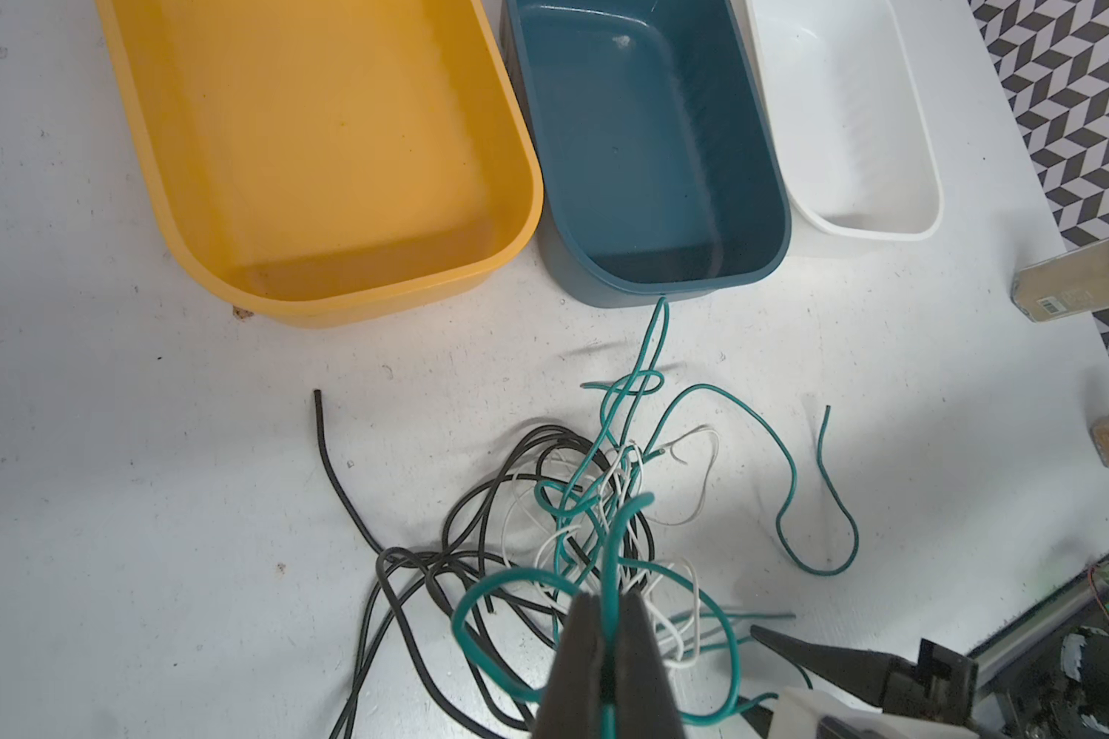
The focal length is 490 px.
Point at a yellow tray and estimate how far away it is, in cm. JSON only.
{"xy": [336, 152], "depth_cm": 30.1}
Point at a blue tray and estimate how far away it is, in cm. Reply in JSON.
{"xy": [666, 217], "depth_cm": 38.1}
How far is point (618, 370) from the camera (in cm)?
33.9
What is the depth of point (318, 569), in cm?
24.1
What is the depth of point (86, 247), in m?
0.24
